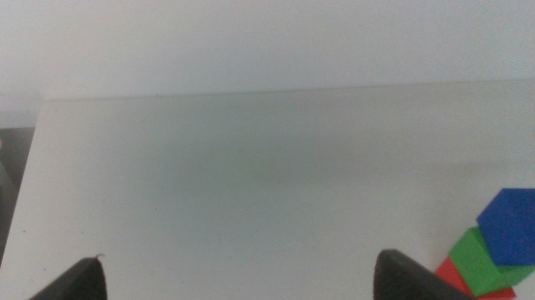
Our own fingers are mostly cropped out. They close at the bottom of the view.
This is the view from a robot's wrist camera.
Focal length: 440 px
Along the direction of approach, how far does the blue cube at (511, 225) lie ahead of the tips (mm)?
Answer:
230 mm
